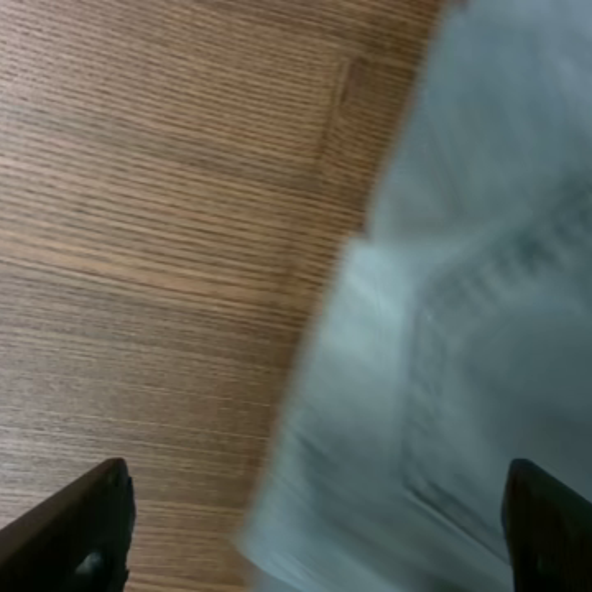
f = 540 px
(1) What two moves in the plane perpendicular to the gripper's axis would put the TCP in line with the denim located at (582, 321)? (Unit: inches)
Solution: Right: 4.2 in, down: 1.3 in
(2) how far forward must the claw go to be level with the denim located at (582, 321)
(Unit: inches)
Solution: 4.7 in
